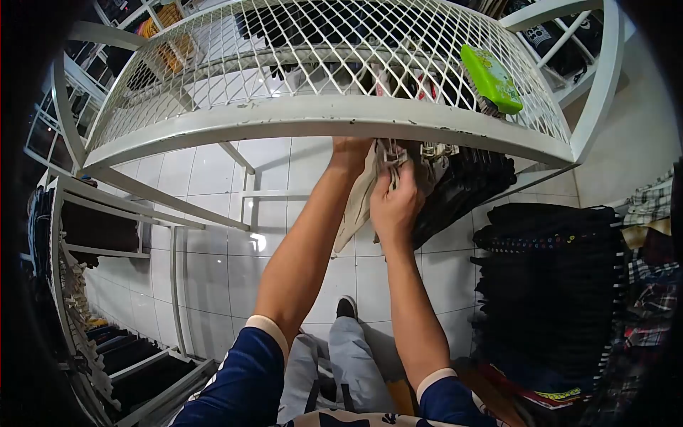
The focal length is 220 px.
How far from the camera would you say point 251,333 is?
21.9 centimetres

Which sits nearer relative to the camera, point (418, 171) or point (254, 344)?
point (254, 344)

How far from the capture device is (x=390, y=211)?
0.307 meters

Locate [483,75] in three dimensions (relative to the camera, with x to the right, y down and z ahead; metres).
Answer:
(0.144, -0.151, 0.177)

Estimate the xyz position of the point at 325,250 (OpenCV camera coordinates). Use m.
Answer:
(-0.040, 0.055, 0.306)

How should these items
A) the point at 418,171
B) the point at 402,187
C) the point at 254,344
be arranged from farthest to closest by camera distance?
the point at 418,171 > the point at 402,187 > the point at 254,344

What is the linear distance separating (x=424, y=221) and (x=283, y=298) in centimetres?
35.4

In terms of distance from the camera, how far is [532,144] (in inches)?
8.17

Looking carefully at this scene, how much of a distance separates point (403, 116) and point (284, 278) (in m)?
0.241

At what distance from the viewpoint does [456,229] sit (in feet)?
4.260

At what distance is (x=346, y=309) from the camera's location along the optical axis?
1.165 m

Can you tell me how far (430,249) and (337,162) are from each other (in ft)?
3.659

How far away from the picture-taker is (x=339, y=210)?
0.309m

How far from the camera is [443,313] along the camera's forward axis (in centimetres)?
125.3

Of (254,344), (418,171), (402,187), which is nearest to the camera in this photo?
(254,344)

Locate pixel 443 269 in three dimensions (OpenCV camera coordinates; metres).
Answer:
(0.558, 0.356, 1.252)

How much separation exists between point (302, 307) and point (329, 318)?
948 mm

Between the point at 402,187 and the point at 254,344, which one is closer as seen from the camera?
the point at 254,344

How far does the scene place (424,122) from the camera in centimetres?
19.6

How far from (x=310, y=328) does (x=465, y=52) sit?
1.444 metres

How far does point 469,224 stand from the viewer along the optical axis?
4.306ft

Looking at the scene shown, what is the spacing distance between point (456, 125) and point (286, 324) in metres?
0.321
